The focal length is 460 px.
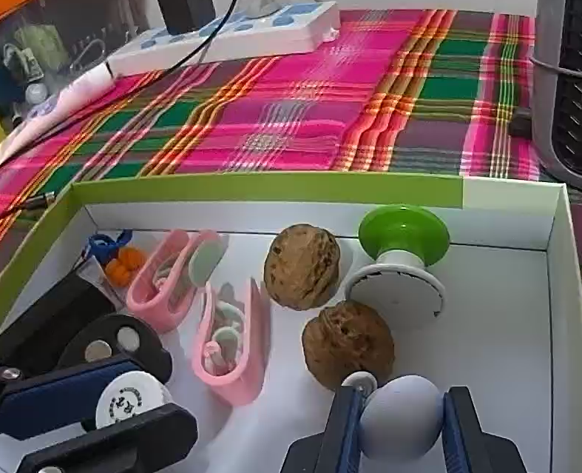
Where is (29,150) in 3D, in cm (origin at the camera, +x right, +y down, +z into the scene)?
(-26.7, -9.0, 39.9)

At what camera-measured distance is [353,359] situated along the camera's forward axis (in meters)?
0.130

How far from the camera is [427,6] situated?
0.456 meters

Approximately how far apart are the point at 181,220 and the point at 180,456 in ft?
0.402

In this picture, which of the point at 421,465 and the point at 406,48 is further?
the point at 406,48

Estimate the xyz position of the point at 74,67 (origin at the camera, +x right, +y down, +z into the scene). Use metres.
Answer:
(-0.299, -0.225, 0.532)

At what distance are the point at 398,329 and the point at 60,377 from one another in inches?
4.59

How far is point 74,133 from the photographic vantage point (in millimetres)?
385

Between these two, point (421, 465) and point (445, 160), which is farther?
point (445, 160)

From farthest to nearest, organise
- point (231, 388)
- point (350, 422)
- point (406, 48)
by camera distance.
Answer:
point (406, 48), point (231, 388), point (350, 422)

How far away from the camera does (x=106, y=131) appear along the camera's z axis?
36.1 cm

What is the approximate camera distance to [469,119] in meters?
0.242

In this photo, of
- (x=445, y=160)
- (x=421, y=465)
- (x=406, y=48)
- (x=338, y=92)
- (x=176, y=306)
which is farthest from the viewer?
(x=406, y=48)

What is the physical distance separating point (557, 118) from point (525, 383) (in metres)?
0.109

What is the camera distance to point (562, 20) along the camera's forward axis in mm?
136

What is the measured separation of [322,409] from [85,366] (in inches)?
3.20

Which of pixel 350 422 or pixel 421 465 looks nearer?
pixel 350 422

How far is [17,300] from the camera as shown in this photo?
0.651 ft

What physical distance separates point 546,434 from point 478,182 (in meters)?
0.089

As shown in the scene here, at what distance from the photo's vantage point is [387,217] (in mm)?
154

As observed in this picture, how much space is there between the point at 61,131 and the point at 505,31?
0.416m

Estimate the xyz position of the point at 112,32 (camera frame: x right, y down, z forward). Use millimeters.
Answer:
(-265, -287, 566)

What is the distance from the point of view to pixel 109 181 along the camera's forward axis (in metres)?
0.218
